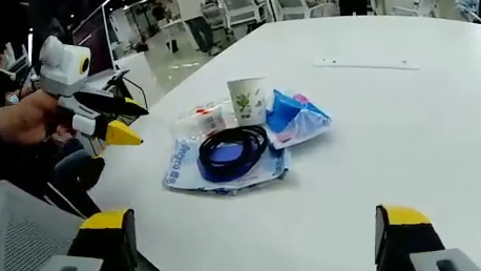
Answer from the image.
**How far off is the thin white strip from whoever took this picture? Measure in cm.**
around 50.9 centimetres

**Camera-to-blue bag range? Measure in cm.**
around 34.0 centimetres

**The paper cup: how wide? Measure in cm.**
around 5.6 centimetres

**How far is the flat blue-and-white packet at x=194, y=168 from the paper cup at x=249, y=97? Measure in cm.**
around 15.1 centimetres

